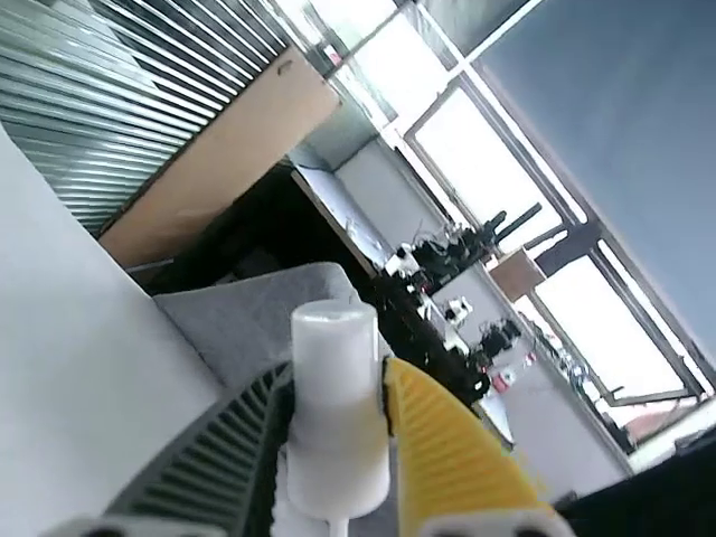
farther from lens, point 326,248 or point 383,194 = Point 383,194.
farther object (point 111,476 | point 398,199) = Point 398,199.
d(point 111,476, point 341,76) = 3.5 feet.
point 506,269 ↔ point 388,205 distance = 1.7 feet.
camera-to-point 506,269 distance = 6.5 feet.
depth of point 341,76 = 4.1 feet.
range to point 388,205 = 6.7 feet.
